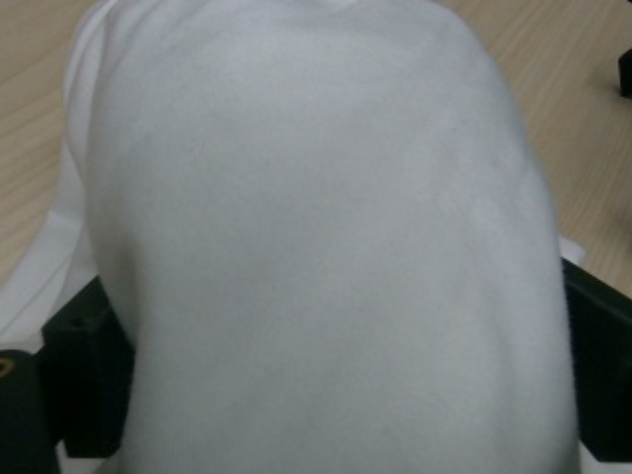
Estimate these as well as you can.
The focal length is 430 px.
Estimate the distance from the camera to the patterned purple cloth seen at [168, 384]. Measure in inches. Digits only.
No patterned purple cloth in this image
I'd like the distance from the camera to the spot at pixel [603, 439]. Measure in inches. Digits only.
3.0
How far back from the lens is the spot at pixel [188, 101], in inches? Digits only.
2.5
